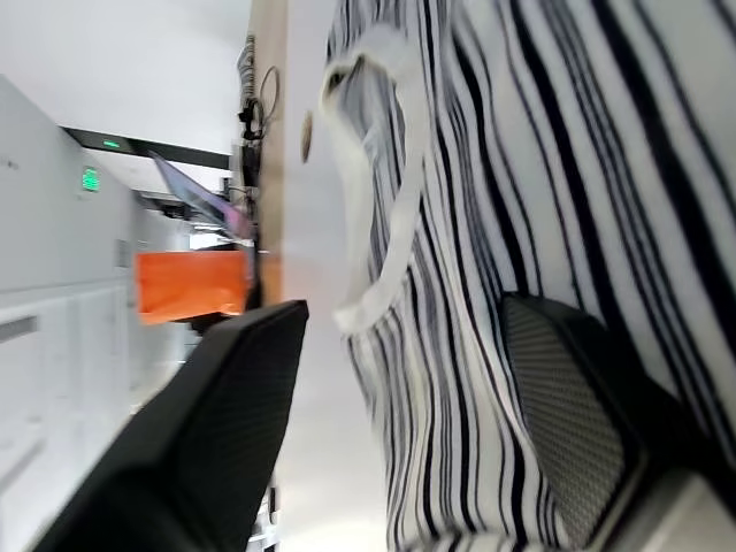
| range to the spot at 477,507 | 10.8 cm |
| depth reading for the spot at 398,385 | 15.6 cm |
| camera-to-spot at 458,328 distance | 12.1 cm |
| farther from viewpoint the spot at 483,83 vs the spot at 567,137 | The spot at 483,83 |
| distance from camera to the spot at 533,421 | 8.2 cm |
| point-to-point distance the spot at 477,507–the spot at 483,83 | 13.5 cm |
